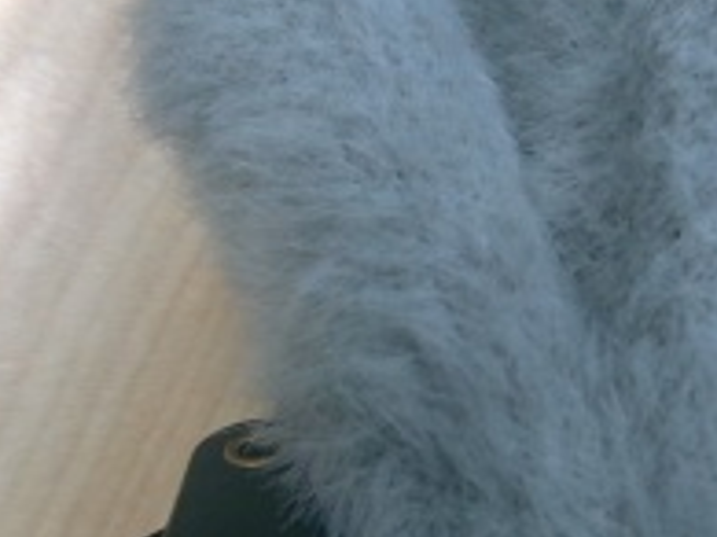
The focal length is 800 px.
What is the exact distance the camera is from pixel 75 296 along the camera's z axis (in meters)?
0.157

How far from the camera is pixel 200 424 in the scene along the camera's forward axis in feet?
0.501

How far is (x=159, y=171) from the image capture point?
169 mm

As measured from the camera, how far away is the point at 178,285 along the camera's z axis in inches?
6.35

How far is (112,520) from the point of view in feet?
0.474

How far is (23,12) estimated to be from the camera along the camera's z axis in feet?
0.570

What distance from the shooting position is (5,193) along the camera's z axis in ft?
0.528

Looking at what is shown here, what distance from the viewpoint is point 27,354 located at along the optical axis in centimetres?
15.2
